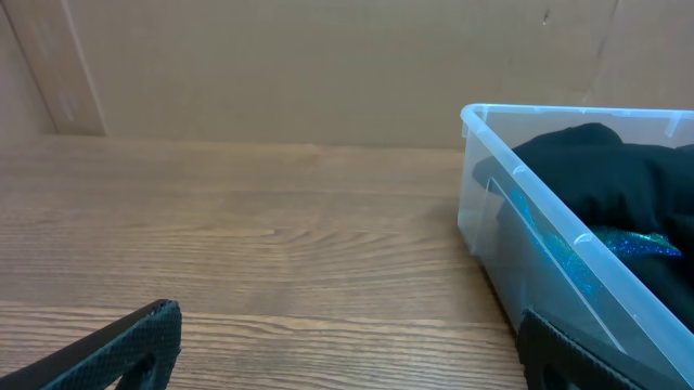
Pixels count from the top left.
Where does the container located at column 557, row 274 sit, left or right, with respect to the gripper?
Answer: Right!
How far to go forward till I'm level with the container? Use centimeters.
Answer: 10.6 cm.
